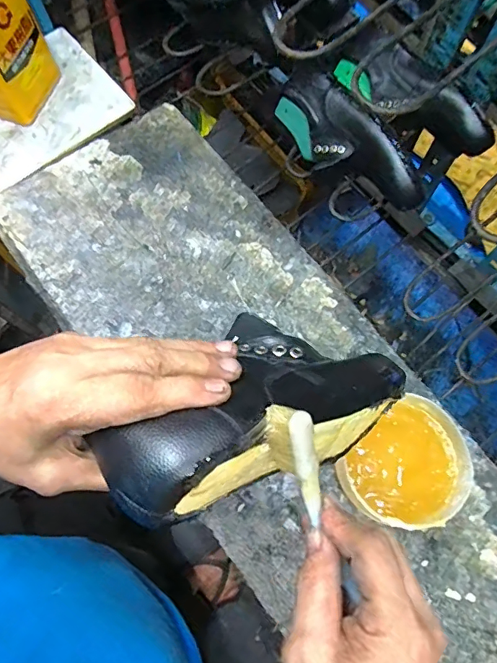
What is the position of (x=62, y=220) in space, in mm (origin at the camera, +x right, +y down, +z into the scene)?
(-279, -166, 727)

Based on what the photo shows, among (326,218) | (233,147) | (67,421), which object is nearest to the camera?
(67,421)

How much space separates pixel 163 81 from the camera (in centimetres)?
121.7

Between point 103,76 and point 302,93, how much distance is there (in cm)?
53.1

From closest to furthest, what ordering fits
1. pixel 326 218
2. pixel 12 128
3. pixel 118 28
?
pixel 12 128 < pixel 118 28 < pixel 326 218

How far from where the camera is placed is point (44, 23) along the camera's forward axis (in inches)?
40.57

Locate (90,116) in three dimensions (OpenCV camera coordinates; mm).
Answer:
(-329, -448, 1005)

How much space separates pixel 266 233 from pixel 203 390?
497mm

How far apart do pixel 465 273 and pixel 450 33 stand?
481 millimetres

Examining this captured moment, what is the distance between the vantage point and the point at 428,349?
1387 mm

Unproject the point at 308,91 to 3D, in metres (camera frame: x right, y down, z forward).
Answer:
(0.087, -0.348, 0.701)

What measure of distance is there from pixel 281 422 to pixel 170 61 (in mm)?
1180

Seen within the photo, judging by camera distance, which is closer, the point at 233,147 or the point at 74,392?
the point at 74,392

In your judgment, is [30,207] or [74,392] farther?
[30,207]

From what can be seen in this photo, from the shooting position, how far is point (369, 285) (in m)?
1.447

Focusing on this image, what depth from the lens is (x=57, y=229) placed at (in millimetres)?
720

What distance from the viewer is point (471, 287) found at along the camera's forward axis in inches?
40.86

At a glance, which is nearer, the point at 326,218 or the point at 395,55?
the point at 395,55

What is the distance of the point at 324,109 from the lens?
69.1 cm

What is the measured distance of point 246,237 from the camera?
729 mm

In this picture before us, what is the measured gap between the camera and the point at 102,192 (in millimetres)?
746

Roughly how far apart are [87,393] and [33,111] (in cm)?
96.9

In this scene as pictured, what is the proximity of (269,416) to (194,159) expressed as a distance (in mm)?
595
